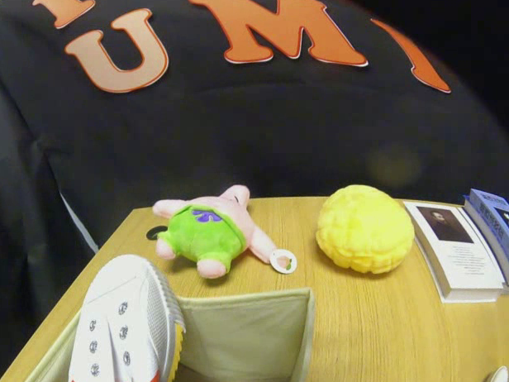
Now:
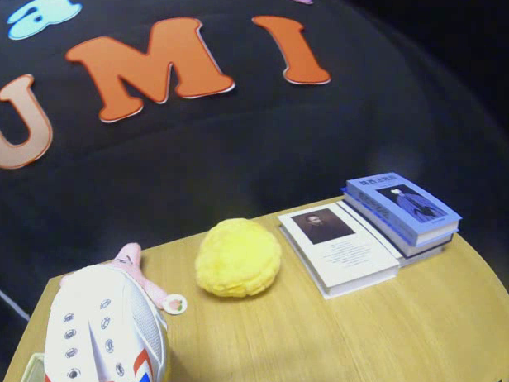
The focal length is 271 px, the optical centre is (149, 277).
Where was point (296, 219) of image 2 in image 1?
[421, 210]
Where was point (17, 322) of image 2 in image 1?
[83, 251]
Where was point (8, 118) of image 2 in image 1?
[120, 45]
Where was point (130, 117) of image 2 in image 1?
[258, 63]
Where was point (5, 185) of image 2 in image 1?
[105, 108]
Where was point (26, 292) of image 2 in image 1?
[101, 220]
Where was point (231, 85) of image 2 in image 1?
[365, 62]
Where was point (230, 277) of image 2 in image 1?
[362, 243]
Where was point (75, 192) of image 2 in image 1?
[186, 124]
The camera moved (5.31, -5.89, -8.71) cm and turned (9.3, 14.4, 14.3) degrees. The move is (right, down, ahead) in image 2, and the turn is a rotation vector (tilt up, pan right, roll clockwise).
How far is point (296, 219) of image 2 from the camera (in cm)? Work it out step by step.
In image 1: (421, 210)
Lens distortion: too large to triangulate
Depth by eye ≈ 54.7 cm
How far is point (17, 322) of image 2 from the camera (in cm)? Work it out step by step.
In image 1: (83, 251)
Lens distortion: too large to triangulate
Depth by eye ≈ 102.0 cm
